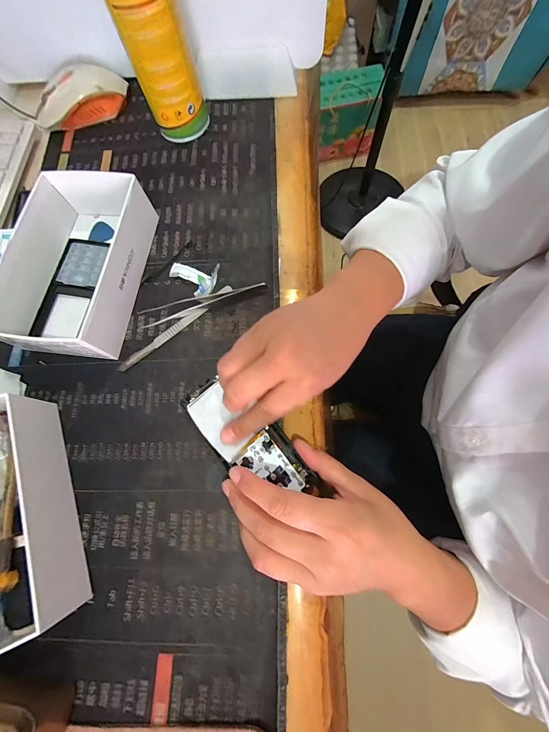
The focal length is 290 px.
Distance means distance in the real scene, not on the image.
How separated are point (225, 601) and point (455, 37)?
1913 mm

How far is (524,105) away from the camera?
1.411 metres

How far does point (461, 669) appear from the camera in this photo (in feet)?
0.831

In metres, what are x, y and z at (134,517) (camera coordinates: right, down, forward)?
(-0.118, 0.127, 0.247)

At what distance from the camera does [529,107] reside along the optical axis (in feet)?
4.631

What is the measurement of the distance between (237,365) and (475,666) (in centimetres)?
32.0

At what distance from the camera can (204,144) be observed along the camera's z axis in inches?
14.26

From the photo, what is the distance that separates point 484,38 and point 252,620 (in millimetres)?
1970

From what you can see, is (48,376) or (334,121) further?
(334,121)

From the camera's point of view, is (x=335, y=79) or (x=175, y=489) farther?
(x=335, y=79)

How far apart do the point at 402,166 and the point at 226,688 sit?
1671 mm

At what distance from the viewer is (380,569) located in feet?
0.674

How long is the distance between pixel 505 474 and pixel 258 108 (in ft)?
1.602

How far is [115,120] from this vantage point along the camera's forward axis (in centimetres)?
38.8

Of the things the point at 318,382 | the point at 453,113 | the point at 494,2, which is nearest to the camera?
the point at 318,382

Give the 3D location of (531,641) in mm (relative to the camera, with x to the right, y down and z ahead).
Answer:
(208, 222, 238)

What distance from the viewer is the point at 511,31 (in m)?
1.163

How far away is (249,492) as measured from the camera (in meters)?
0.206

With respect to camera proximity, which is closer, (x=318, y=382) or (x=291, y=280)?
(x=318, y=382)

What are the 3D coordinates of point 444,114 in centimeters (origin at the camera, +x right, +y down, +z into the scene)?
(80.1, -118.4, 139.0)

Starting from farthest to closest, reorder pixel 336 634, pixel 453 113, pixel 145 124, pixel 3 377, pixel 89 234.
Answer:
pixel 453 113
pixel 145 124
pixel 89 234
pixel 3 377
pixel 336 634

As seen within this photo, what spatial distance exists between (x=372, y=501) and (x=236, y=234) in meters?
0.293

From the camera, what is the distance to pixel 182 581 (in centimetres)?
23.3
